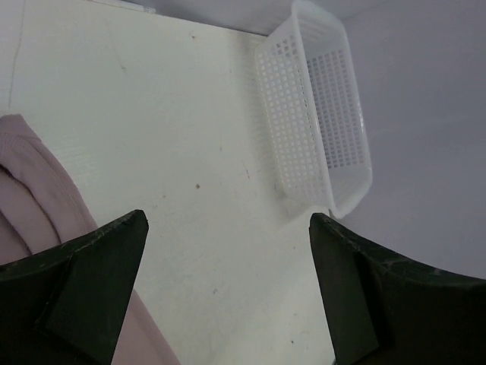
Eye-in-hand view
- the fabric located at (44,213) or the basket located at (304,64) nearest fingertips: the fabric
